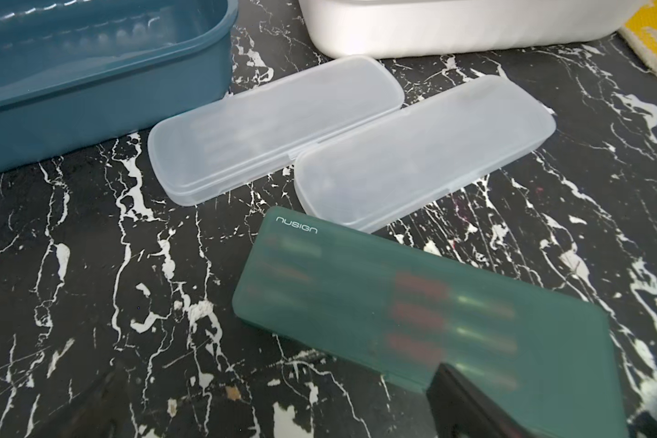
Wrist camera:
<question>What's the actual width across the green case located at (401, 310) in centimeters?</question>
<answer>Around 7.0 cm, I'd say.</answer>
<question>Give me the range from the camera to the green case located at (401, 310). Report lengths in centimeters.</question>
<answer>About 17.3 cm.</answer>
